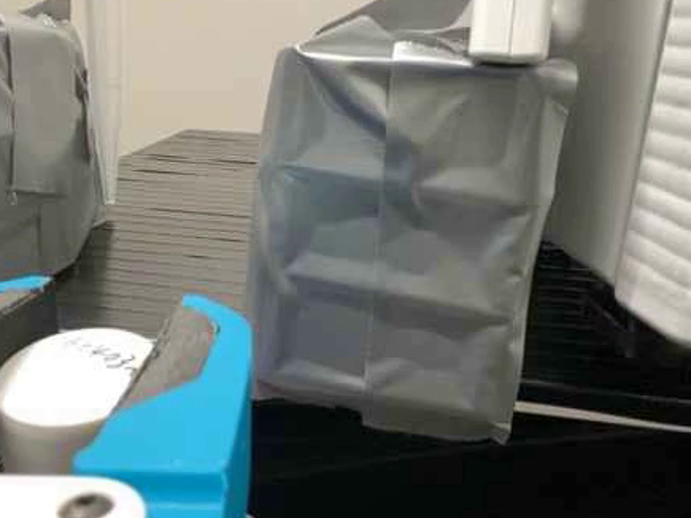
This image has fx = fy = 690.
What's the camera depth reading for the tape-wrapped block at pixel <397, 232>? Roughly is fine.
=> I'd estimate 21 centimeters.
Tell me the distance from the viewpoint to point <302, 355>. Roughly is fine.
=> It's about 23 centimeters away.
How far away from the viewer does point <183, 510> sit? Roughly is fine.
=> Looks like 7 centimeters.
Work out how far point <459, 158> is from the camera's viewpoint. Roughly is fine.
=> Around 20 centimeters.
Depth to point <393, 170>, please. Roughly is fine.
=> It's roughly 20 centimeters from the lens.
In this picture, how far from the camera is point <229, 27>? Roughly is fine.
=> Approximately 85 centimeters.
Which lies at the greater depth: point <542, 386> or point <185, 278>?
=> Point <185, 278> sits farther back.
